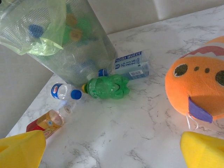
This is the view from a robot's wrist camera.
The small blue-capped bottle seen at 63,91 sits 44.0 centimetres from the camera.
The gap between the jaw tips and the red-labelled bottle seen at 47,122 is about 34.1 centimetres.
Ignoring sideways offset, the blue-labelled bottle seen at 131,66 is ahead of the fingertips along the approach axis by 25.3 centimetres.
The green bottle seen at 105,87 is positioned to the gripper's left.
